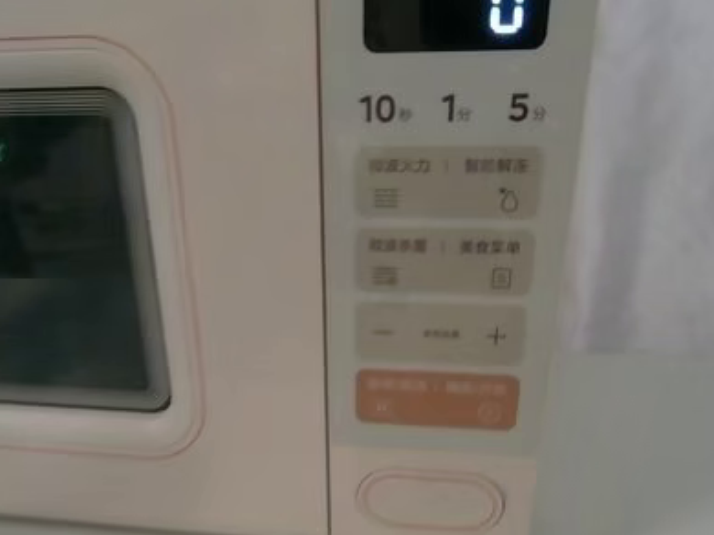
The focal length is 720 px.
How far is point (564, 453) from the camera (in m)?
0.381
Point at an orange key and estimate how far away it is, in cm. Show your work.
Pixel: (440, 400)
Endpoints: (355, 395), (518, 403)
Size in the image = √((518 - 355)² + (403 - 395)²) = 163 px
Real size ≈ 5.9 cm
Depth = focal length · real size / size in the image = 720 · 5.9 / 163 = 26.1 cm
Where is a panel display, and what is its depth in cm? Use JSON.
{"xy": [504, 4], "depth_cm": 20.3}
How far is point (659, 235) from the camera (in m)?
0.533
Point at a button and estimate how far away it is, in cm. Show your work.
Pixel: (431, 501)
Endpoints: (358, 496), (502, 504)
Size in the image = √((502 - 358)² + (504 - 496)²) = 144 px
Real size ≈ 5.7 cm
Depth = focal length · real size / size in the image = 720 · 5.7 / 144 = 28.5 cm
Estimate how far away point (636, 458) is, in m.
0.376
